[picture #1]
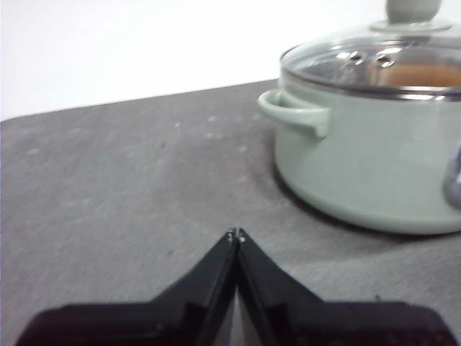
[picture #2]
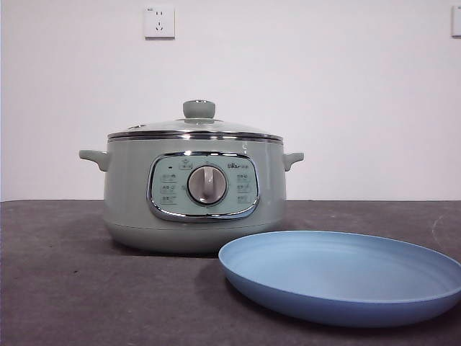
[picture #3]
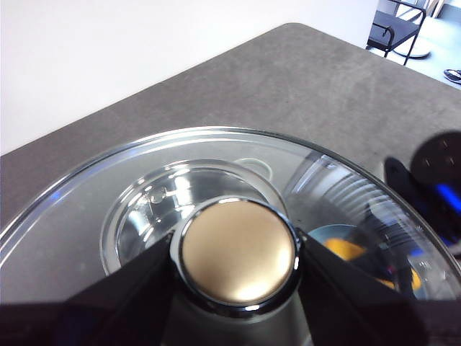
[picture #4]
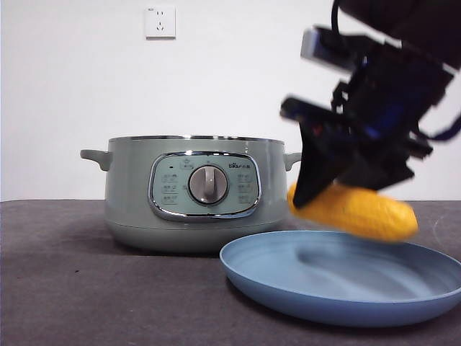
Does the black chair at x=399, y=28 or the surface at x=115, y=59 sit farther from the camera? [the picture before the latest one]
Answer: The black chair at x=399, y=28.
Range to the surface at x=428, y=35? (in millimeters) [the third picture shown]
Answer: Approx. 2648 millimetres.
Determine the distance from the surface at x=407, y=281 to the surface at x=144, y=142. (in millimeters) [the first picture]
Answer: Approx. 416 millimetres.
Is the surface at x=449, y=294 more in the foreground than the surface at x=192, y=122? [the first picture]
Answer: Yes.
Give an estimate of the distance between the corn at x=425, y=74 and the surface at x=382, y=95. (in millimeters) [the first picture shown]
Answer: Approx. 178 millimetres.
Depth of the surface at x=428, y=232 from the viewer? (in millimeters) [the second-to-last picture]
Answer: Approx. 158 millimetres.
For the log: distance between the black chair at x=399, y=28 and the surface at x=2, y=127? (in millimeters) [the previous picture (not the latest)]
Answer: Approx. 1977 millimetres.
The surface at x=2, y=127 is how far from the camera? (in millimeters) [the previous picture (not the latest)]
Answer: Approx. 655 millimetres.
